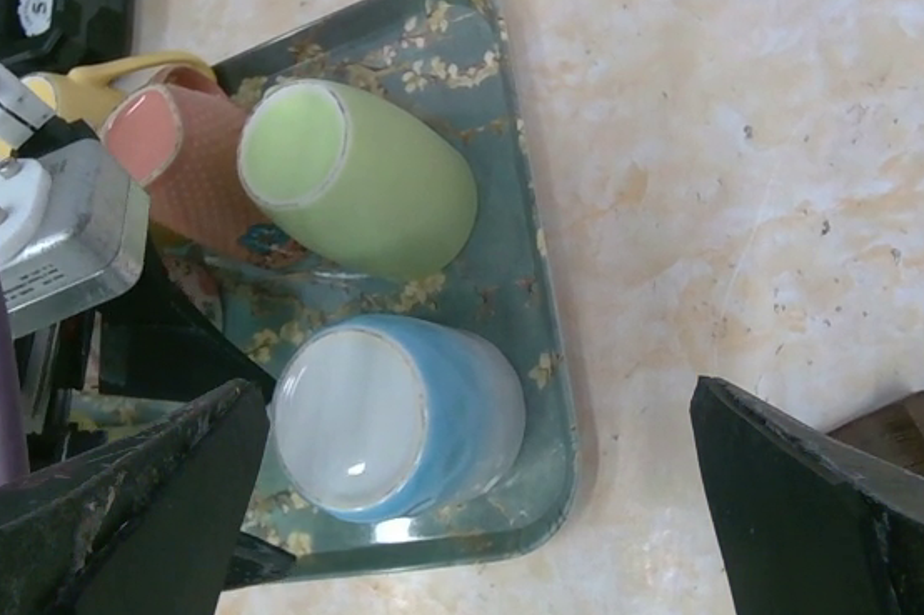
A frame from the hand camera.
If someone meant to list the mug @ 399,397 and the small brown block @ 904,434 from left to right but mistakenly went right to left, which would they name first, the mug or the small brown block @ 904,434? The small brown block.
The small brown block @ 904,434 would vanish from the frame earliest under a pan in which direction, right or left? Left.
